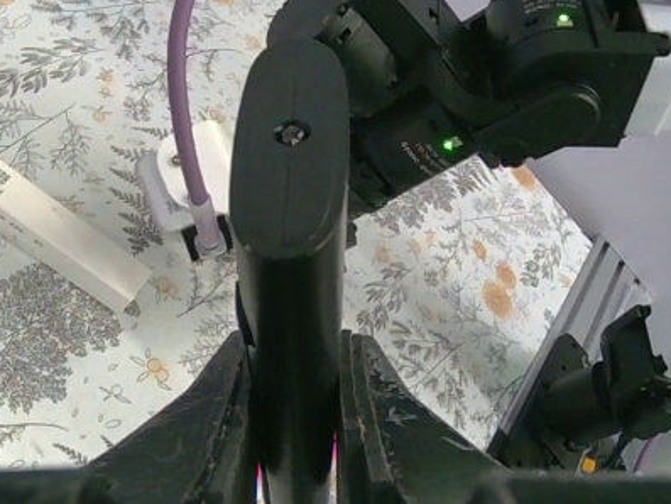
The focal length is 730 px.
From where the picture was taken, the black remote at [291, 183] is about 86 millimeters away.
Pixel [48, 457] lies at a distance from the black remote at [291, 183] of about 365 millimeters.
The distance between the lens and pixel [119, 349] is 452 millimeters.
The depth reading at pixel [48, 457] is 395 millimeters.
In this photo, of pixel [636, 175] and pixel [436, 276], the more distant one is pixel [636, 175].
